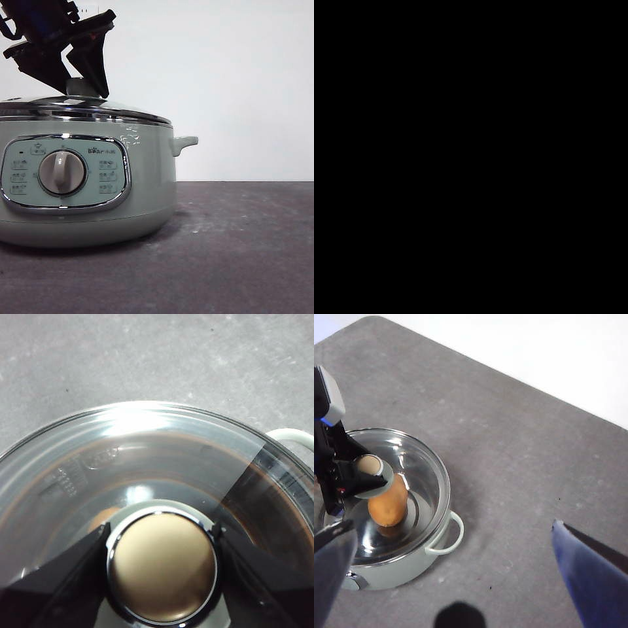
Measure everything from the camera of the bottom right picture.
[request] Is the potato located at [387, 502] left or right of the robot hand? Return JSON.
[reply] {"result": "left"}
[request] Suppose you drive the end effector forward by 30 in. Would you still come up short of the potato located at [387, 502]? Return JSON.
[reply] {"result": false}
